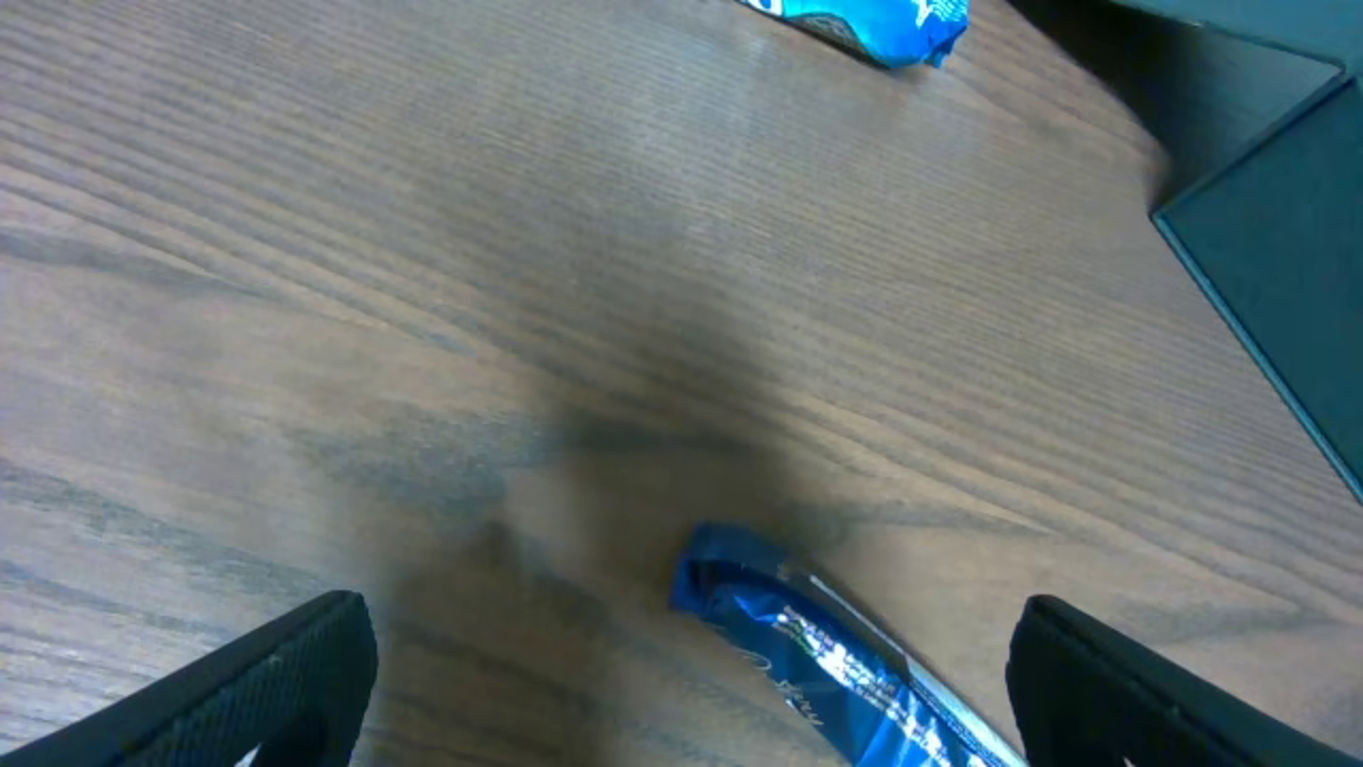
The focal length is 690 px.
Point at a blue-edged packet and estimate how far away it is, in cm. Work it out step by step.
Position in the image: (859, 689)
Opposite edges: (801, 715), (876, 629)
Size in the image = sqrt((876 - 801)^2 + (715 - 629)^2) = 114 px
Real size: about 3.2 cm
Distance = focal length * real size / size in the image = 690 * 3.2 / 114 = 19.4 cm
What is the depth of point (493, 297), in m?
0.214
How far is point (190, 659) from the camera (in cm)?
16.3
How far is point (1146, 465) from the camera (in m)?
0.249
